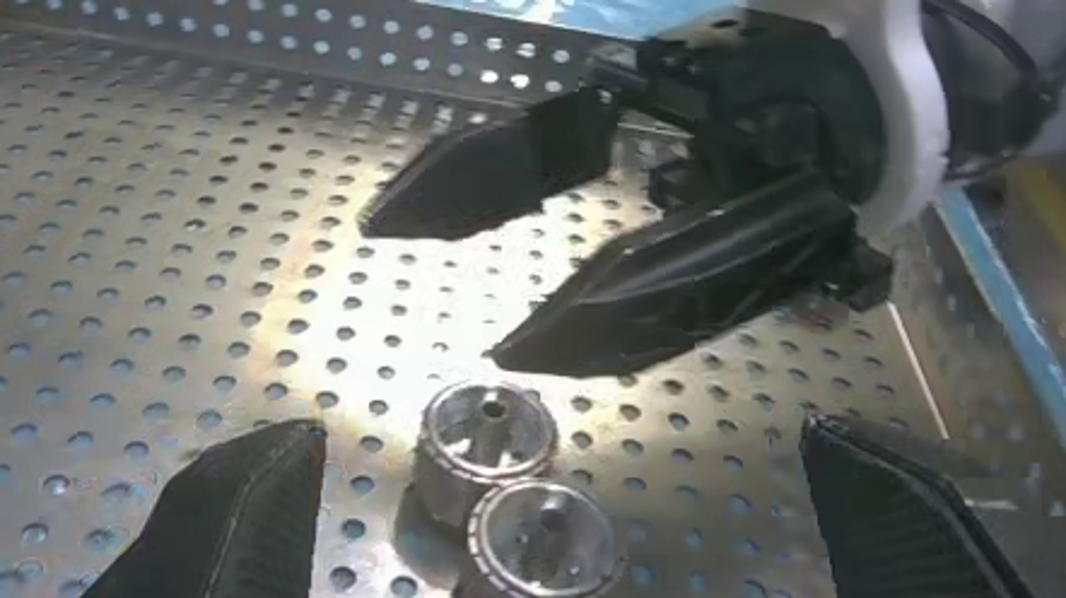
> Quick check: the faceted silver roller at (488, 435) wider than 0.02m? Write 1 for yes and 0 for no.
1
